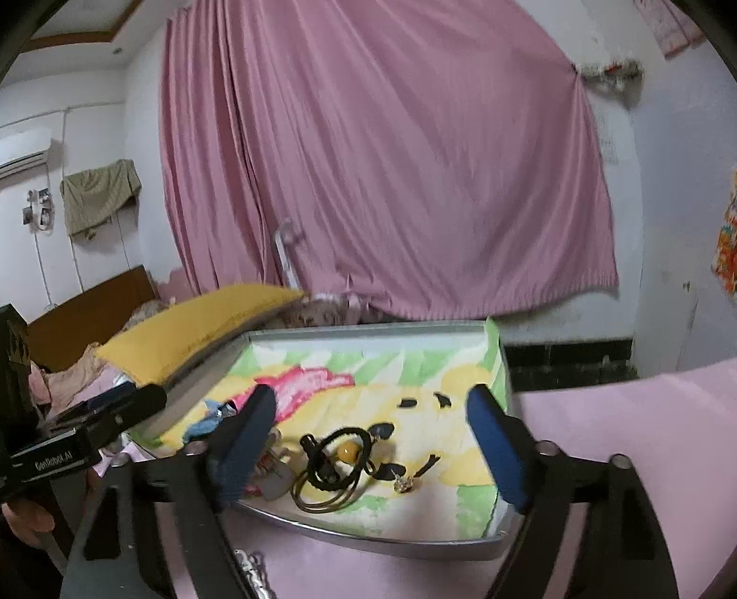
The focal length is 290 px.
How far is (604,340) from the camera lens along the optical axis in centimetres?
107.1

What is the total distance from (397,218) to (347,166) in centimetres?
33.0

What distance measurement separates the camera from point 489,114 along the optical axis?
90.2 centimetres

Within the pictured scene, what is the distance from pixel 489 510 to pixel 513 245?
45.46 inches

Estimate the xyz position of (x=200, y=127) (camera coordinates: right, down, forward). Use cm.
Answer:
(-101.6, -105.8, 132.1)

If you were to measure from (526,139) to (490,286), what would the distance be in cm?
65.6

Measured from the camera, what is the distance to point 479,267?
3.887 feet

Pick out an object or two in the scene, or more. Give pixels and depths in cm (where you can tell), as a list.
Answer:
- silver chain [255,575]
- amber bead [340,454]: 18.4 cm

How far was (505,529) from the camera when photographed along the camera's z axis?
93 millimetres

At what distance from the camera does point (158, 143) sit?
1.570m

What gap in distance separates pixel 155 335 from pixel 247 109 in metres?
1.268

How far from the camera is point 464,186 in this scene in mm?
1061

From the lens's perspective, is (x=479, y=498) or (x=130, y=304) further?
(x=130, y=304)

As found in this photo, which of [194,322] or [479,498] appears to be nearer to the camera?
[479,498]

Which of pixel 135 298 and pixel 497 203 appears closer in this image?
pixel 497 203

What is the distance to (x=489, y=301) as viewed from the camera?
3.994ft

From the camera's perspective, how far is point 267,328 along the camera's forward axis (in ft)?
2.728

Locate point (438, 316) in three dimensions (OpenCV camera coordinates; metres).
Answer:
(0.328, 0.080, 1.339)
